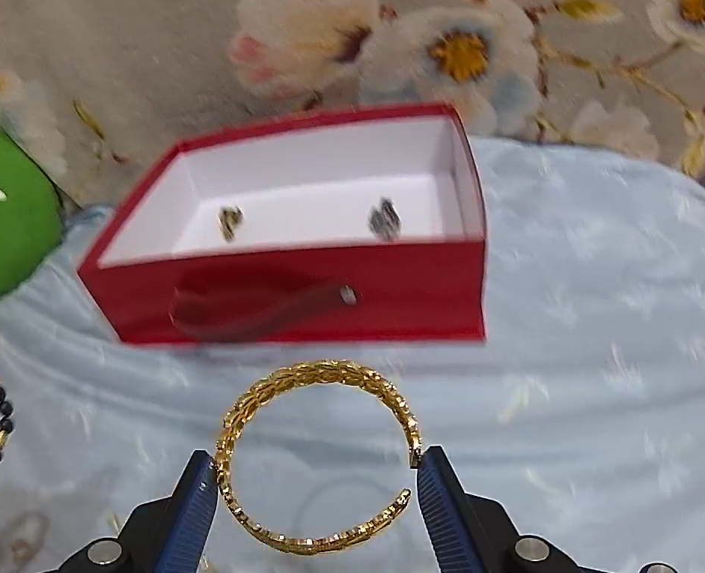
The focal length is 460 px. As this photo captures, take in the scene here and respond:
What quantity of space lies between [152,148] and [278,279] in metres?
0.37

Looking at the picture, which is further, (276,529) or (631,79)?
(631,79)

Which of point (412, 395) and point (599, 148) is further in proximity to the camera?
point (599, 148)

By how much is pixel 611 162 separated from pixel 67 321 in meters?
0.66

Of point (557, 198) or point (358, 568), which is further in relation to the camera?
point (557, 198)

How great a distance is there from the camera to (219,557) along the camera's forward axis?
21.9cm

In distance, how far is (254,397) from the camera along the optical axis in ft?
0.43

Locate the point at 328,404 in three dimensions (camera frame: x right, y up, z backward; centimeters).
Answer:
(-1.6, -7.8, -30.3)

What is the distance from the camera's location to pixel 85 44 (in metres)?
0.45

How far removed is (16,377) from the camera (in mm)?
364

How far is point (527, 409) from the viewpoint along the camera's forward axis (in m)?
0.28

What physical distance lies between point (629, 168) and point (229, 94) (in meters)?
0.49

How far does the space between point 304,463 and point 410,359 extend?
0.361ft

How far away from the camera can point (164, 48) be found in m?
0.47

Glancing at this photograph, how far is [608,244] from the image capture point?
0.41 m

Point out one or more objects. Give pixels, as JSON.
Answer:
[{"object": "gold open bangle", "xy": [304, 377]}]

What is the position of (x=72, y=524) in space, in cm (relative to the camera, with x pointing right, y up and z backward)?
(-18.4, -15.2, -23.5)

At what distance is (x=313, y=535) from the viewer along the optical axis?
0.23 m
